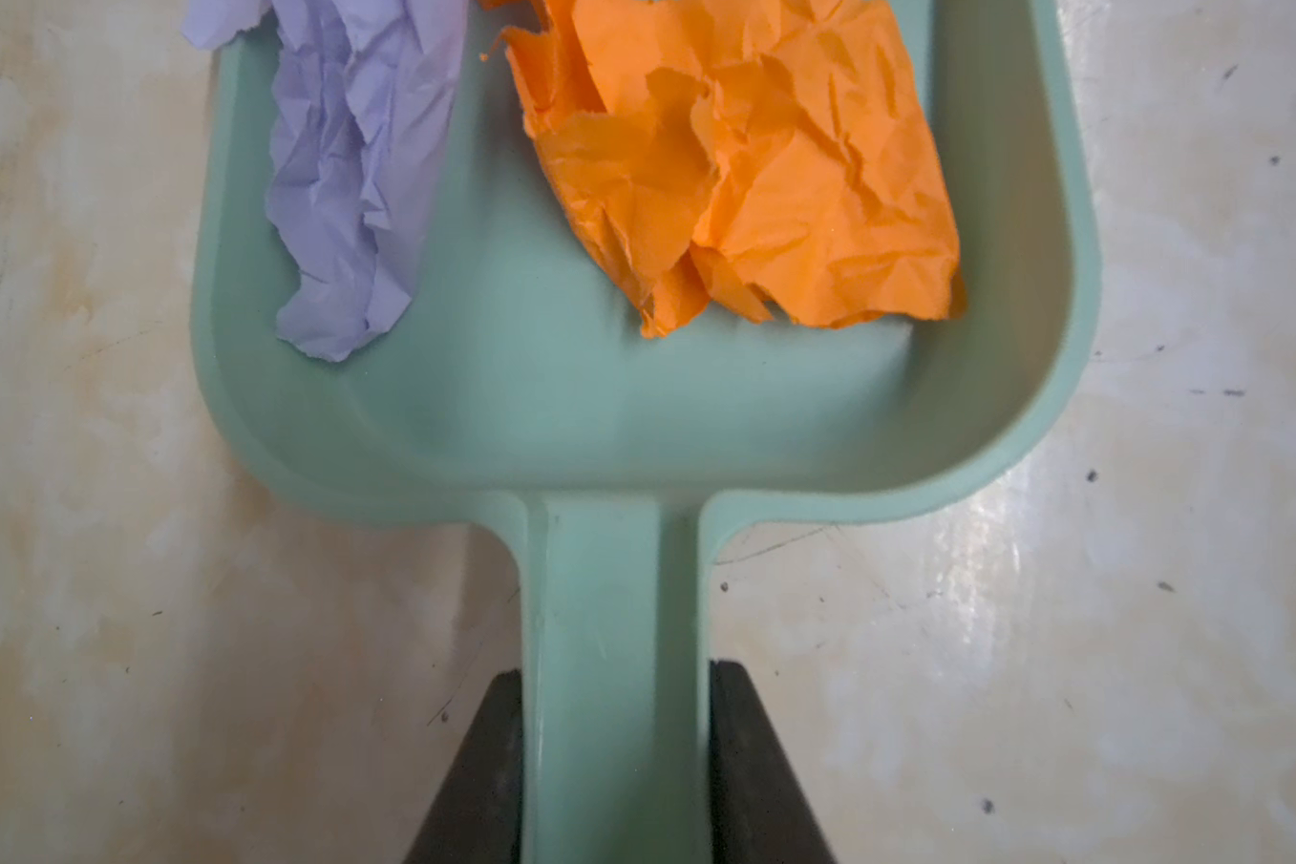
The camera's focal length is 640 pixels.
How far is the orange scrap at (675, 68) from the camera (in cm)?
10.7
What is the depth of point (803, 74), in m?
0.104
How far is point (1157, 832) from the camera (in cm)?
11.3
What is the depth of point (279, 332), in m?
0.116
